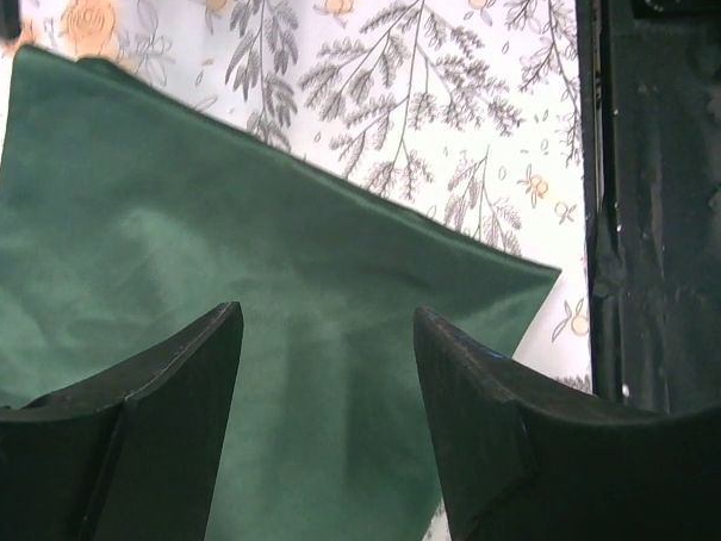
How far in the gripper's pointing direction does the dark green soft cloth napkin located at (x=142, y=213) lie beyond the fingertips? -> about 7.1 centimeters
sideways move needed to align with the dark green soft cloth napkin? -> left 8.6 centimeters
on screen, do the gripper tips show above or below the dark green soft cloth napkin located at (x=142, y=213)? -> below
